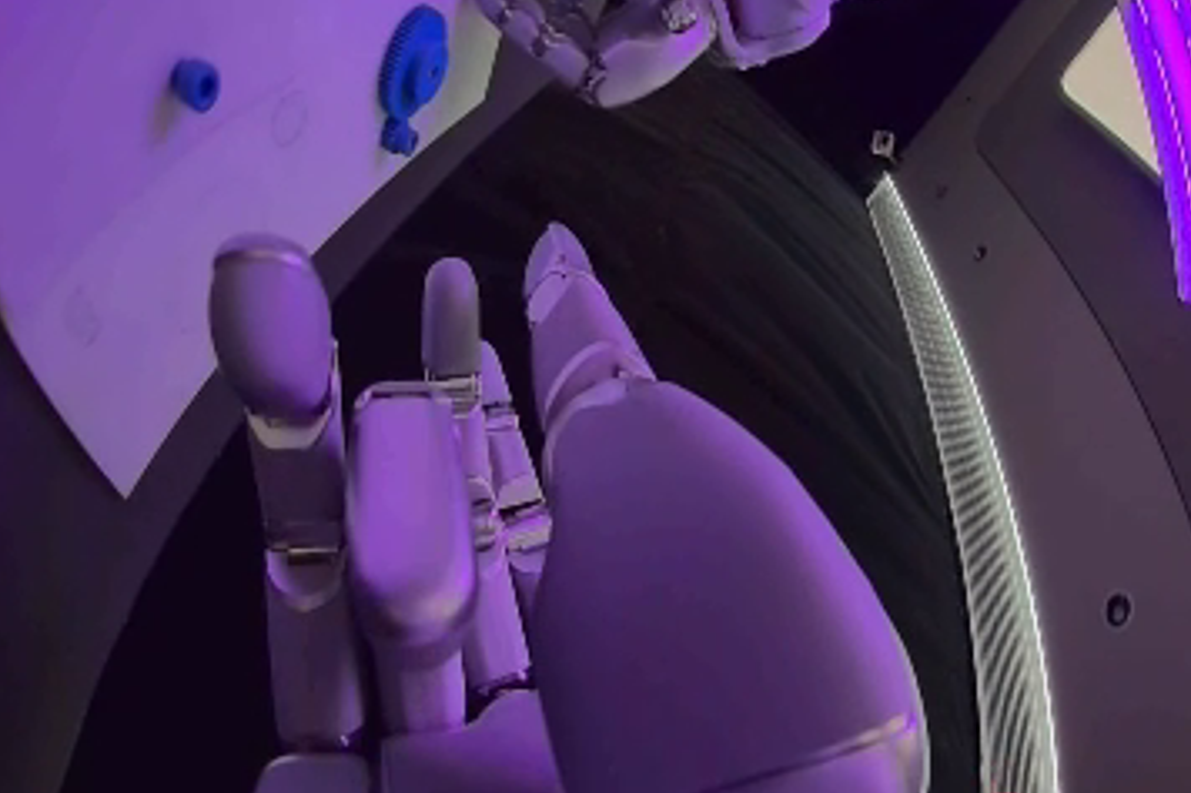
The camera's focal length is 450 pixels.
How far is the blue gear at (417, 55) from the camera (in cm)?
23.2
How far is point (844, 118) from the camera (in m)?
2.371
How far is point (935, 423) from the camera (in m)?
1.718
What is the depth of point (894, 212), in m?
2.348
